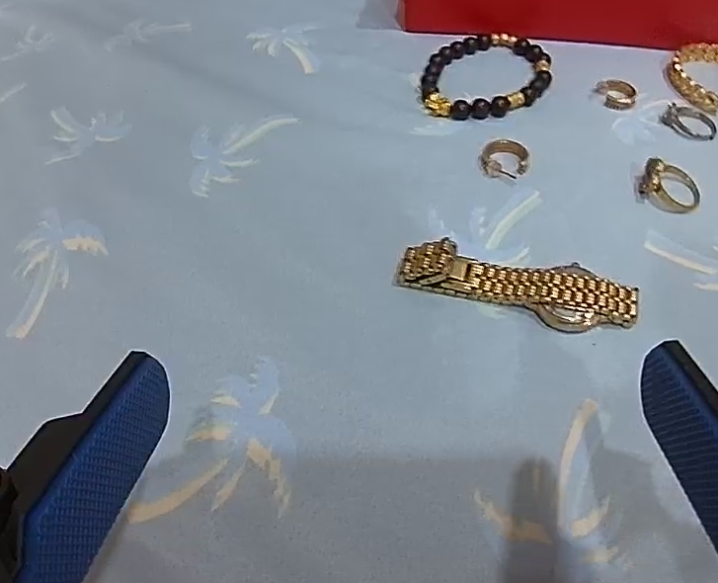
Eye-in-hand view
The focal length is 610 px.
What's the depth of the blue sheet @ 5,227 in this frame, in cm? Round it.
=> Roughly 21 cm
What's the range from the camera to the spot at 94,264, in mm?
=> Roughly 198 mm
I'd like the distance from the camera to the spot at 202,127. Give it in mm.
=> Roughly 242 mm
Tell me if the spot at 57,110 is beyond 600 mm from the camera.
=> No
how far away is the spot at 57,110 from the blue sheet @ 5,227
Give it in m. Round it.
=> Roughly 0.08 m
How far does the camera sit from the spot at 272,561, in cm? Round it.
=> Roughly 14 cm
